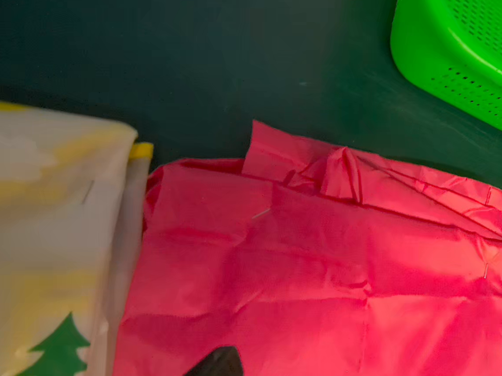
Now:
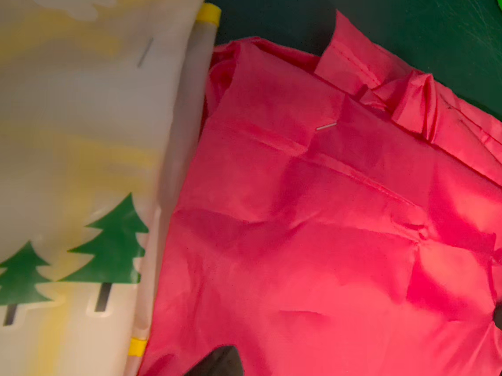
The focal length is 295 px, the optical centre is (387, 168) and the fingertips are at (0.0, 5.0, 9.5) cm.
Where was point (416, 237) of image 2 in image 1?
[362, 295]
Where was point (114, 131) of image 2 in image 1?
[59, 262]
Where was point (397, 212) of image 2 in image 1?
[338, 275]
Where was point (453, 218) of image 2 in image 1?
[400, 267]
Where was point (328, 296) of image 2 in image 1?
out of view
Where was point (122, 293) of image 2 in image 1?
out of view
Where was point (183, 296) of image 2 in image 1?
out of view
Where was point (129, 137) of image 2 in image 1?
[71, 264]
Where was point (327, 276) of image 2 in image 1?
[275, 354]
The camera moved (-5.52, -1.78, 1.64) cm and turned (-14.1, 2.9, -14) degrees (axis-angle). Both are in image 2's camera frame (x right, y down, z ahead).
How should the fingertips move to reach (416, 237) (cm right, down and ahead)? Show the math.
In image 1: (362, 295)
Lens distortion: small
Without the rotation = (362, 295) rotated by (14.1, -2.9, 14) degrees = (329, 206)
Shift in x = 329 - 416 = -87 px
Pixels from centre = 329 - 387 = -58 px
Depth = (focal length × move right - pixels from centre × move ahead) / shift = (295 × (-5.52) - (-58) × 1.64) / (-87) = (-1628.4 - (-95.12)) / (-87) = -1533.28 / (-87) = 17.6 cm
Right of the camera ≈ 1.8 cm
Down from the camera ≈ 3.9 cm
From the fingertips = (right, down, depth) - fingertips = (1.8, 3.9, 17.6) - (0.0, 5.0, 9.5) = (1.8, -1.1, 8.1) cm
Is that point where the fingertips would close? no
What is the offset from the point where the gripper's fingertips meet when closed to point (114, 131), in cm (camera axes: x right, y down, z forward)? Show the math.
In image 1: (59, 262)
Lens distortion: small
Without the rotation = (59, 262) rotated by (14.1, -2.9, 14) degrees = (24, 104)
Shift in x = 24 - 114 = -90 px
Pixels from centre = 24 - 387 = -363 px
Depth = (focal length × move right - pixels from centre × move ahead) / shift = (295 × (-5.52) - (-363) × 1.64) / (-90) = (-1628.4 - (-595.32)) / (-90) = -1033.08 / (-90) = 11.5 cm
Right of the camera = (x - centre x) × depth / focal length = (114 - 387) × 11.5 / 295 = -10.6 cm
Down from the camera = (y - centre y) × depth / focal length = (131 - 168) × 11.5 / 295 = -1.4 cm
From the fingertips = (right, down, depth) - fingertips = (-10.6, -1.4, 11.5) - (0.0, 5.0, 9.5) = (-10.6, -6.4, 2.0) cm
Is that point where the fingertips would close? no
